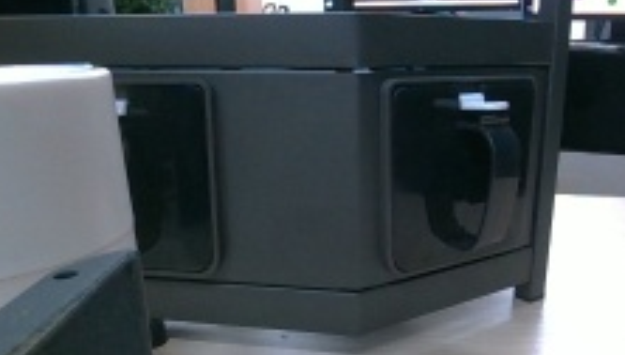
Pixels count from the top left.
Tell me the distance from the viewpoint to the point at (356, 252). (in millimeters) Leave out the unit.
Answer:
201
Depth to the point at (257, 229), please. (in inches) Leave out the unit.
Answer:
8
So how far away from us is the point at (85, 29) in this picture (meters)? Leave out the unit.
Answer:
0.22
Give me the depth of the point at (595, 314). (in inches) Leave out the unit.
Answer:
10
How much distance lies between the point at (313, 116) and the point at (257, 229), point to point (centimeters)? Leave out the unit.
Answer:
4
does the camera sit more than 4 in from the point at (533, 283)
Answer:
Yes
